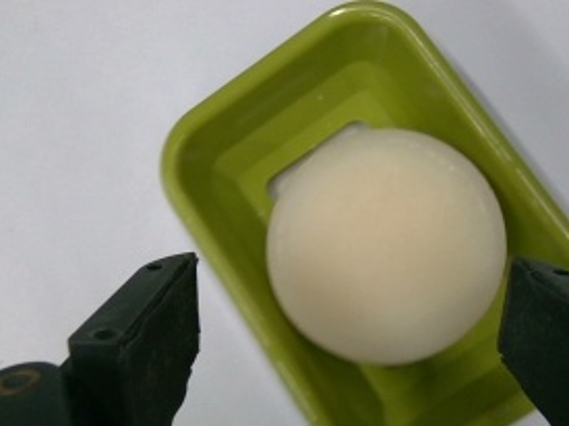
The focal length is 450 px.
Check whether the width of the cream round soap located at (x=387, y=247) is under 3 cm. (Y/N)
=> N
